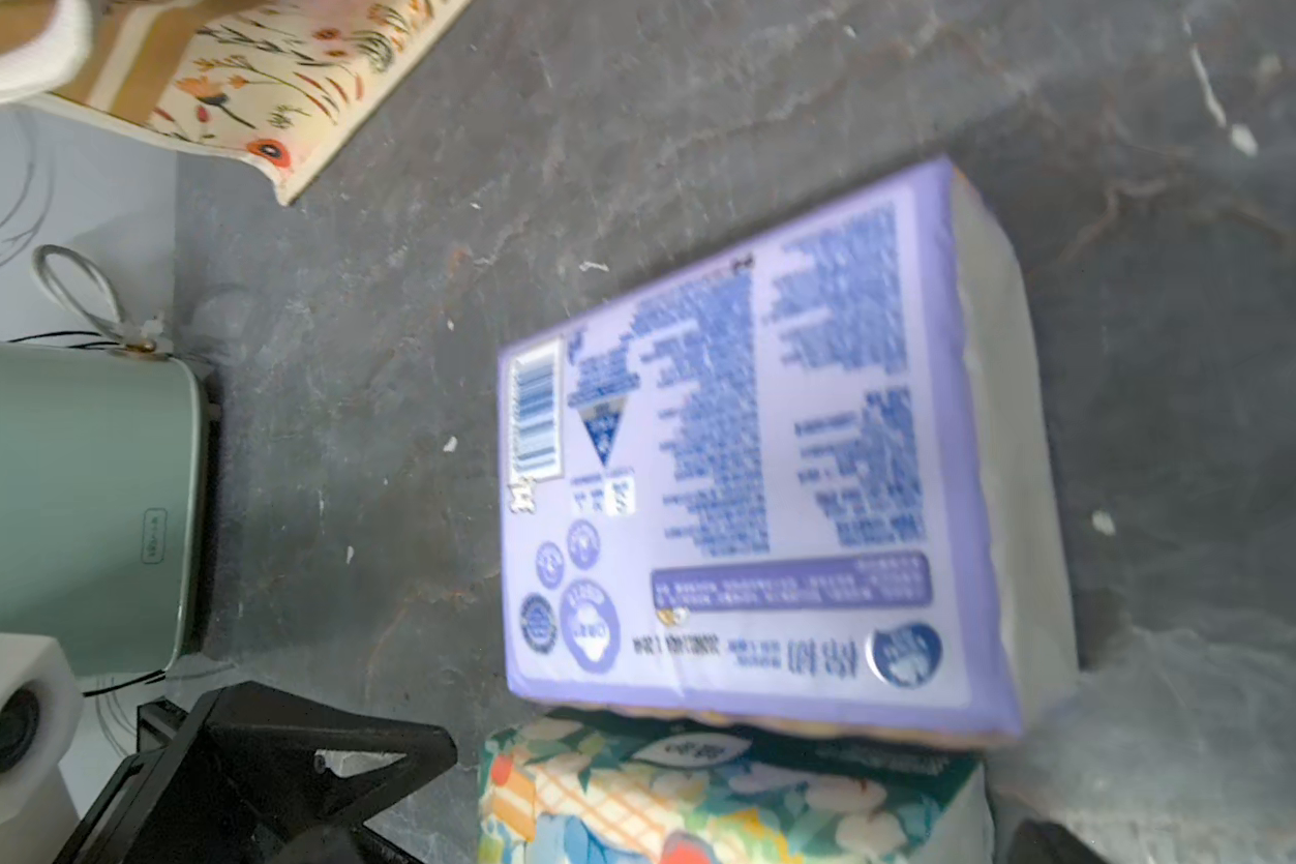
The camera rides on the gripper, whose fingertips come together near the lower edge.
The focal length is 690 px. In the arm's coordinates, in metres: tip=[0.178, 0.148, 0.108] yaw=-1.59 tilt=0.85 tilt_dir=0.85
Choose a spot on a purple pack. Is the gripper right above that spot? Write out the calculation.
Purple pack: at (781, 530)
Spot straight below the gripper: (959, 698)
Error right in the image ~ -0.014 m
Error up in the image ~ 0.040 m
Image right, in the arm's axes = (cos(yaw), sin(yaw)) = (cos(-1.59), sin(-1.59)) = (-0.019, -1.000)
Image up, in the arm's axes = (-sin(yaw), cos(yaw)) = (1.000, -0.019)
Move = error right * image right + error up * image up = -0.014 * (-0.019, -1.000) + 0.040 * (1.000, -0.019) = (0.040, 0.013) m
Target = tip + move = (0.178, 0.148) + (0.040, 0.013) = (0.218, 0.161) m
Distance to move = sqrt(0.040**2 + 0.013**2) = 0.042 m
Lined up (within 0.02 m)? 0.042 >= 0.02, so no
